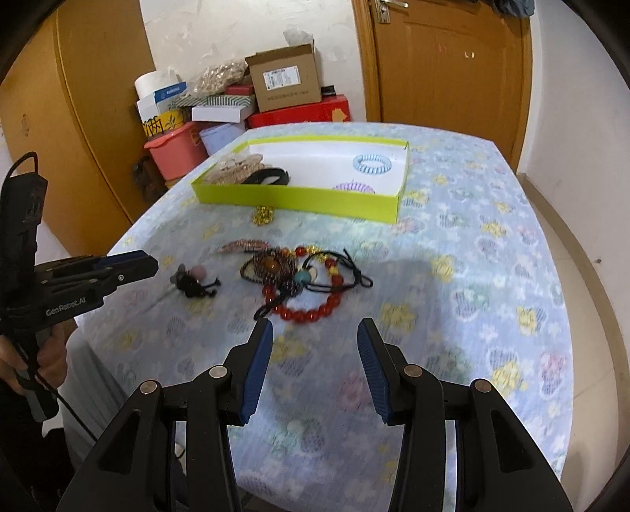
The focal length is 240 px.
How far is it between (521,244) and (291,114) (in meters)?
0.875

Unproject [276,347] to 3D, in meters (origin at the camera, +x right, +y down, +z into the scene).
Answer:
(-0.026, 0.059, 0.163)

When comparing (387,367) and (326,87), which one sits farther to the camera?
(326,87)

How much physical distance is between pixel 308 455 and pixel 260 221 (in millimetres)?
226

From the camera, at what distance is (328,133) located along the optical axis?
427 millimetres

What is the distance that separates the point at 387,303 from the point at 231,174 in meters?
0.256

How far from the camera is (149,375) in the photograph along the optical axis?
0.153 meters

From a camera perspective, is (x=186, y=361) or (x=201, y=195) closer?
(x=186, y=361)

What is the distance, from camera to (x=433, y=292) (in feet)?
0.561

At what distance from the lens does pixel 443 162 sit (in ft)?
0.997

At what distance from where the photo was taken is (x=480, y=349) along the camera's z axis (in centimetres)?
13.2

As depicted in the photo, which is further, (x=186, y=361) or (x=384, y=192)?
(x=384, y=192)

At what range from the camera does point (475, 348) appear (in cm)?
13.4

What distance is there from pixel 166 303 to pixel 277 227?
0.138m

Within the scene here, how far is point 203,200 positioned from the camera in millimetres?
313

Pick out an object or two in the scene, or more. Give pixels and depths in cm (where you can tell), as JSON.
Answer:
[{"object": "lime-edged tray", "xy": [299, 197], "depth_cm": 24.7}, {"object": "table", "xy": [473, 276], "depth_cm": 17.3}, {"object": "purple coil tie", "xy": [353, 187]}]

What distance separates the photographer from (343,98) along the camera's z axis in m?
0.786

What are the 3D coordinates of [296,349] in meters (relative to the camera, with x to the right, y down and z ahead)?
(-0.012, 0.058, 0.160)
